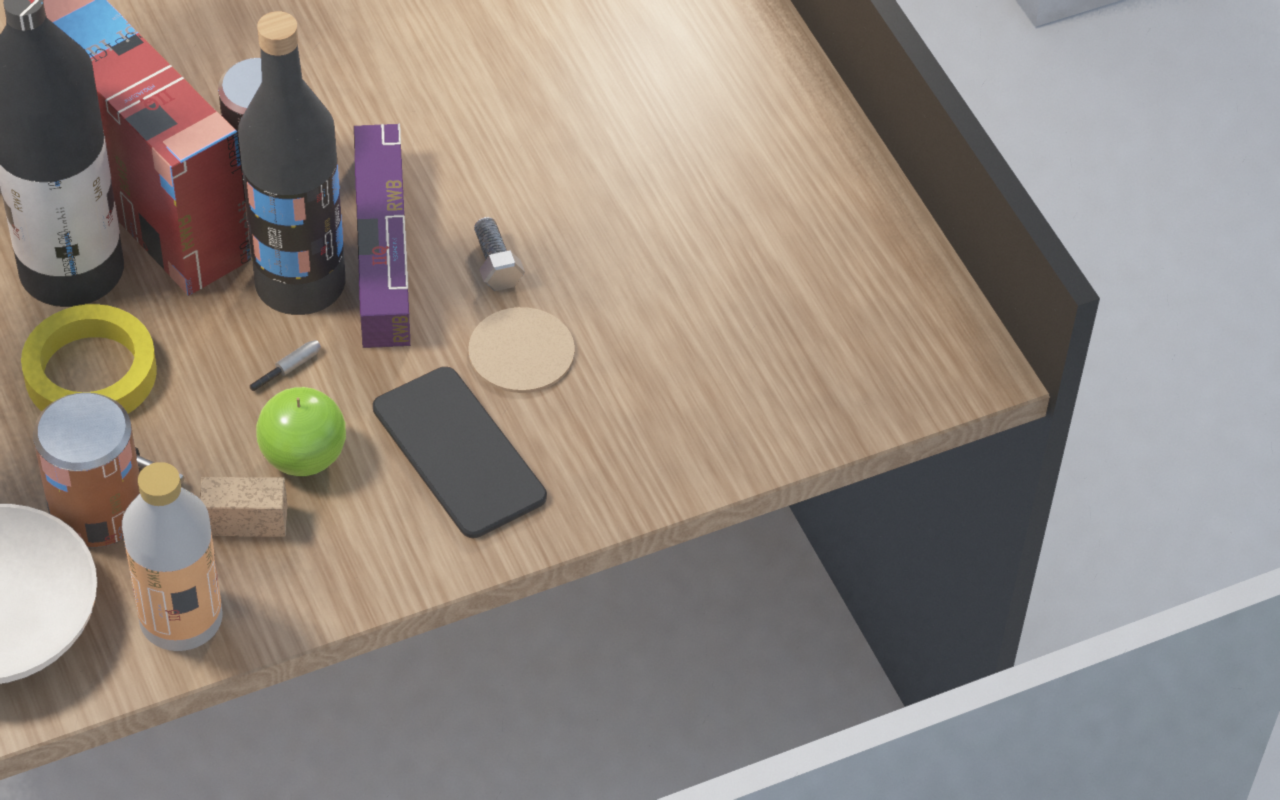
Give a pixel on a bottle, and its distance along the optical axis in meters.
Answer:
(291, 181), 2.402 meters

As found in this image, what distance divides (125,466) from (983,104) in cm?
155.9

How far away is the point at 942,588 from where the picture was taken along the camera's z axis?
2881 mm

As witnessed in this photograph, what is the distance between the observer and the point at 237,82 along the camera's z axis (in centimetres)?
252.5

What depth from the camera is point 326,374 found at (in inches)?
98.25

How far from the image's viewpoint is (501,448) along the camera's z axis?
244.5 cm

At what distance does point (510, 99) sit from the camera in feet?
8.824

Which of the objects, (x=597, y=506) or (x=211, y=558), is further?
(x=597, y=506)

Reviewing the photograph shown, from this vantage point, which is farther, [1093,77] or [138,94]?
[1093,77]

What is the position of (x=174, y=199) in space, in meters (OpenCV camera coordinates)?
(-0.373, -0.161, 2.446)

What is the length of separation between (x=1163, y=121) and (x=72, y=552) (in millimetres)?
1694

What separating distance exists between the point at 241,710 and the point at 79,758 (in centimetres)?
16.6

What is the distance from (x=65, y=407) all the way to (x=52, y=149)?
20.8 centimetres

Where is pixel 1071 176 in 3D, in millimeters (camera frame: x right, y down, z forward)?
(500, -259, 3540)

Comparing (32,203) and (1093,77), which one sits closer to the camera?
(32,203)

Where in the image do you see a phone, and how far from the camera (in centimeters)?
[459,452], 244.1 centimeters

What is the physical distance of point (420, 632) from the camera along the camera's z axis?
7.795 feet

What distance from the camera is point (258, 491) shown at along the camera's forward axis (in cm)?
237.4

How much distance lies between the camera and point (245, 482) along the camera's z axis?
2379 millimetres
